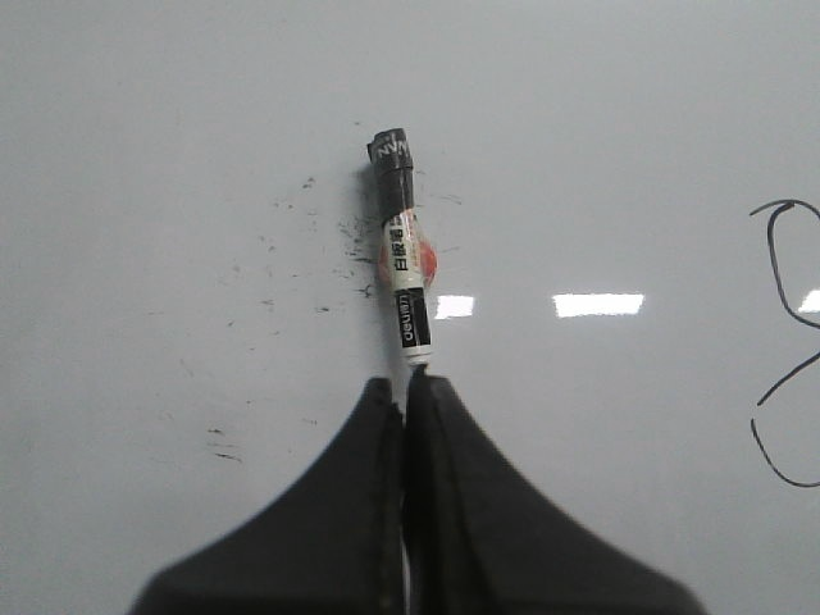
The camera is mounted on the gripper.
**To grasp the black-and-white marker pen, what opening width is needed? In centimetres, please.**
1.8 cm

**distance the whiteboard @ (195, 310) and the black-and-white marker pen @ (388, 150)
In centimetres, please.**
12.9 cm

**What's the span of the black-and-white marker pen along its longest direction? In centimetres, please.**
11.5 cm

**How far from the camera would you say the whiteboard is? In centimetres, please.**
32.5 cm

